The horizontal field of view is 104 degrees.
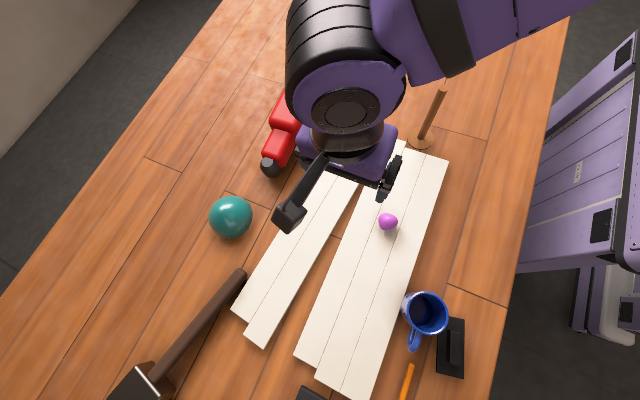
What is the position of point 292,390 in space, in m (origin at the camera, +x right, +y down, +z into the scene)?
(-0.050, 0.343, 0.455)

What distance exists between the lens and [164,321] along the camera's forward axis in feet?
1.706

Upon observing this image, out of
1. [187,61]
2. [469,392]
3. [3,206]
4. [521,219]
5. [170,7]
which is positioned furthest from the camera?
[170,7]

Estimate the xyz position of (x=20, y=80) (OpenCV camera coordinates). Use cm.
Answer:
(-211.3, -84.3, 178.2)

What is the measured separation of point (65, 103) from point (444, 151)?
2698 mm

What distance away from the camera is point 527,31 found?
0.119m

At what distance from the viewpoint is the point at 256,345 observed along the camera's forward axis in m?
0.486

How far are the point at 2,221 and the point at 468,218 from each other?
2630mm

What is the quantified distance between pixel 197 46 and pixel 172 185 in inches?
18.31

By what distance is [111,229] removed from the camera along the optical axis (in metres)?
0.604

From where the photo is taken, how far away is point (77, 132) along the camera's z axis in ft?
6.000

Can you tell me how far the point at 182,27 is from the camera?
6.827 ft

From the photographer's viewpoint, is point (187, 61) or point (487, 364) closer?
point (487, 364)

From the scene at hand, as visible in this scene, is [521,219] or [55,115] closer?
[521,219]

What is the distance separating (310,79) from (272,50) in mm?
719

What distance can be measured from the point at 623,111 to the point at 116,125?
2.527 meters

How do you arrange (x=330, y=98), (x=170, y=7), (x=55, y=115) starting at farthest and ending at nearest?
(x=170, y=7) → (x=55, y=115) → (x=330, y=98)

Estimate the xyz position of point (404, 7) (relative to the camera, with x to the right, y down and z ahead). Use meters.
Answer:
(0.037, -0.085, 0.112)

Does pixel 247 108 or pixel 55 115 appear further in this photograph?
pixel 55 115

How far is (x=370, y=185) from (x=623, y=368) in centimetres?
160.6

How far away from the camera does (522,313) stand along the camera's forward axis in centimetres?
115.7

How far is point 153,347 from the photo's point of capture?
0.506m

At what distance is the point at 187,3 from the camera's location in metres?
2.177
